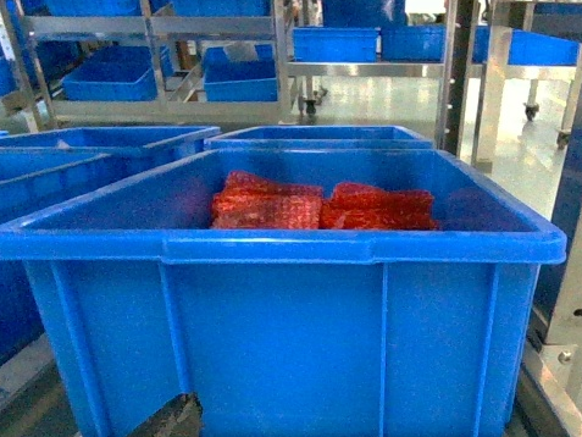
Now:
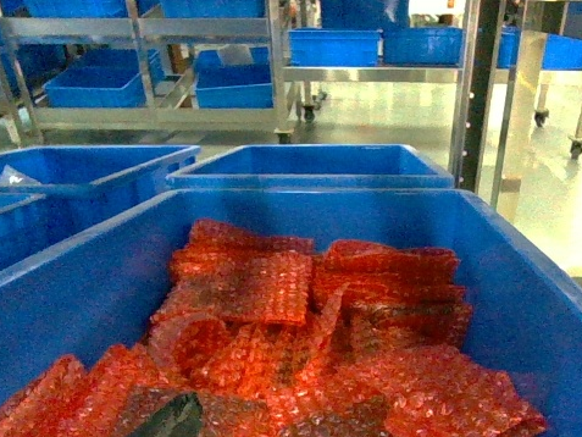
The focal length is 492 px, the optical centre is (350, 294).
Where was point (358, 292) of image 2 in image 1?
[356, 220]
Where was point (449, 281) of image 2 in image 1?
[426, 214]
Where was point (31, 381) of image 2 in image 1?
hidden
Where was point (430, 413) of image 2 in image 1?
hidden
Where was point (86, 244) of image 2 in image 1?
[163, 173]
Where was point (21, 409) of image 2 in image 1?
hidden
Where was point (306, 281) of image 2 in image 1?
[317, 212]
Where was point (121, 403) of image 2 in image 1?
hidden
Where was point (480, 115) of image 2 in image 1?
[459, 97]
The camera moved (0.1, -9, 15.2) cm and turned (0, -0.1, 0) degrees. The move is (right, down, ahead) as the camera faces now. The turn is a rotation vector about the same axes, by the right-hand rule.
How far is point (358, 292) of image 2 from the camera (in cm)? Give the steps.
Match in image 1: (356, 220)
Lens distortion: small
Corrected for the turn = (356, 220) rotated by (0, 0.1, 0) degrees = (357, 220)
Parallax in y = 220 - 292 = -72 px
Pixels from centre = 220 - 294 = -74 px
Depth = (focal length * move down - pixels from centre * move ahead) / parallax = (492 * (-9) - (-74) * 15.2) / (-72) = (-4428 - (-1124.8)) / (-72) = -3303.2 / (-72) = 45.9 cm
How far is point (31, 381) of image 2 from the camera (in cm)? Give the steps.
Match in image 1: hidden, so can't triangulate
Depth ≈ 30.0 cm
